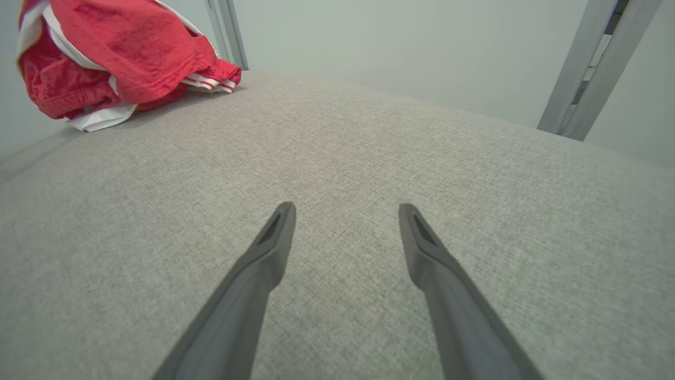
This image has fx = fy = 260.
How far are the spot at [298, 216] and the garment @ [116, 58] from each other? 26.5 cm
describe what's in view A gripper's two dark fingers point over a plain grey textured surface, with a crumpled piece of cloth at the upper left and pale panels with metal framing behind.
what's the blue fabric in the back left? It's red and white, not blue.
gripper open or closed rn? It's open, with a clear gap between the fingers.
